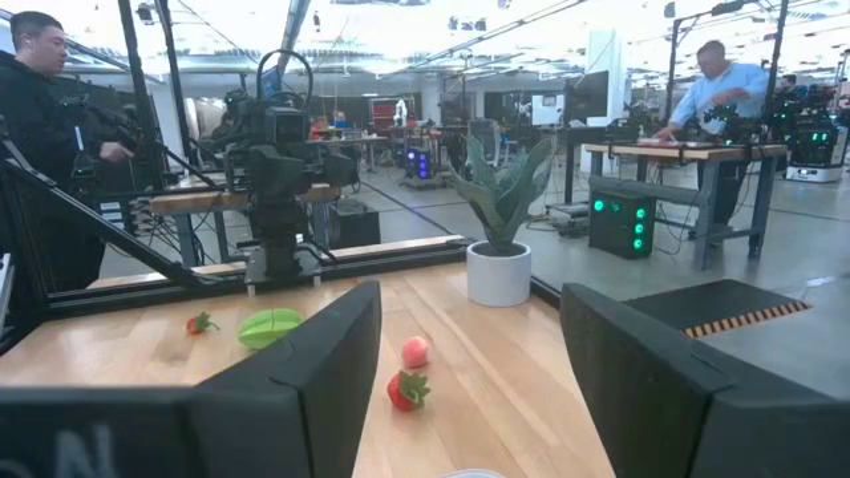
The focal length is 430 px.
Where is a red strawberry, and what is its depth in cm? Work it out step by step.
Pixel: (408, 391)
Endpoints: (399, 409), (415, 373)
Size in the image = √((415 − 399)² + (409 − 373)²) = 39 px
Actual size ≈ 3.7 cm
Depth = focal length × actual size / size in the image = 430 × 3.7 / 39 = 40.8 cm
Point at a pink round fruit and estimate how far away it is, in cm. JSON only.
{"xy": [415, 351], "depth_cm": 47.6}
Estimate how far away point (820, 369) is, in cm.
192.8
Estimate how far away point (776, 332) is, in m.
2.272
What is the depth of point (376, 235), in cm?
290.6
